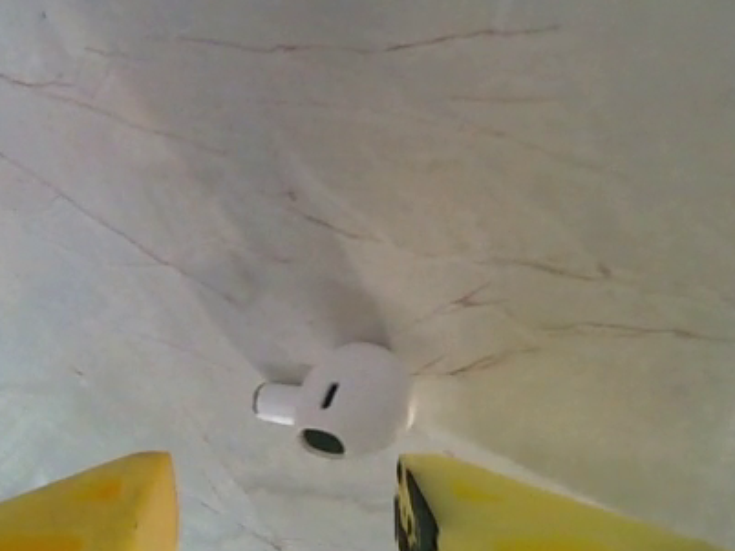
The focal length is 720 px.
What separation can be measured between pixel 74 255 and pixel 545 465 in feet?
0.28

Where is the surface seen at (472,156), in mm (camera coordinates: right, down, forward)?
(11, -12, 75)

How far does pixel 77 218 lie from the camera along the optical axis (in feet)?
0.39

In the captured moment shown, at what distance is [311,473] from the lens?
0.420 feet

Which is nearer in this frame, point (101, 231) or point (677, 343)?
point (677, 343)

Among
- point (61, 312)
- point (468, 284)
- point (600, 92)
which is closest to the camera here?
point (600, 92)

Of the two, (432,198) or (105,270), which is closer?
(432,198)

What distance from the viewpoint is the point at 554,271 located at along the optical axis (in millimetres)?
79

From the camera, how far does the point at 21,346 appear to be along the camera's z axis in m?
0.16

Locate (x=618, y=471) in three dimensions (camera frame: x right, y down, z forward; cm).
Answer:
(3.0, 2.3, 9.3)

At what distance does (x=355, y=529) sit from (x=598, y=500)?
0.163ft

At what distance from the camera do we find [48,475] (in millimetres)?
202

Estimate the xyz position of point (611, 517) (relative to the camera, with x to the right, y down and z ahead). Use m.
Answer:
(0.024, 0.024, 0.076)

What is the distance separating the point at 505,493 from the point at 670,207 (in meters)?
0.03

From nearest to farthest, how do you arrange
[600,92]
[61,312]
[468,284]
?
1. [600,92]
2. [468,284]
3. [61,312]

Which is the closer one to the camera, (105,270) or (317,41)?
(317,41)

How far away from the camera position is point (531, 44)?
0.215ft

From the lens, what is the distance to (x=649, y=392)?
0.274 feet

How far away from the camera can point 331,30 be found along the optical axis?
7.4cm

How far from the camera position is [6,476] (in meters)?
0.23

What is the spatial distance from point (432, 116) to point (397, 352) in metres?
0.04

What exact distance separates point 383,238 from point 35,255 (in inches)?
3.10

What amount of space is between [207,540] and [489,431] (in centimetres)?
9.8
